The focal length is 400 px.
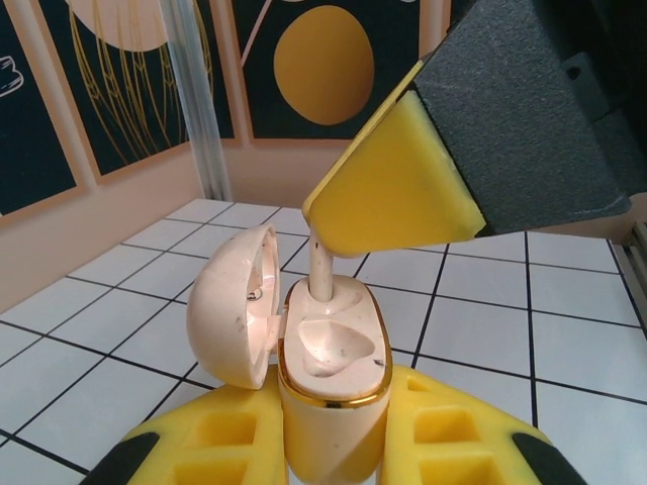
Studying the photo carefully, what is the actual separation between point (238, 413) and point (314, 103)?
0.673 meters

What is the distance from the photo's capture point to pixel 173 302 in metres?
0.490

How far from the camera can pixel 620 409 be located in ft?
1.016

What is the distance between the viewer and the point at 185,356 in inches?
15.92

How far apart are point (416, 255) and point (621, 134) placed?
458 mm

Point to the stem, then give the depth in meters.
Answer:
(321, 271), 0.096 meters

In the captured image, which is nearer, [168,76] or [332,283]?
[332,283]

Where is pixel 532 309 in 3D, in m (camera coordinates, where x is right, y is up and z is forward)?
(0.225, -0.069, 0.424)

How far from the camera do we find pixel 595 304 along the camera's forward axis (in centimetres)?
42.1

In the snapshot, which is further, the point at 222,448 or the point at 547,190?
the point at 547,190

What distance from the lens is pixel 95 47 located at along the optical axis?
1.884 ft

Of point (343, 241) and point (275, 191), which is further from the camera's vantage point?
point (275, 191)

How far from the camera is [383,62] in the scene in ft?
2.011

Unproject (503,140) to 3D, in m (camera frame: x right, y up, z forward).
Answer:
(0.037, 0.021, 0.081)

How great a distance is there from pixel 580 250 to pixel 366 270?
28.2 cm

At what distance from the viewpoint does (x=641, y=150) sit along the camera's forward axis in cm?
9.0

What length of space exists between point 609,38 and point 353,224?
0.065 meters

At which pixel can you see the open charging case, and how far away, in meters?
(334,356), 0.080 meters

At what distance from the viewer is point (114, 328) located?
17.81 inches
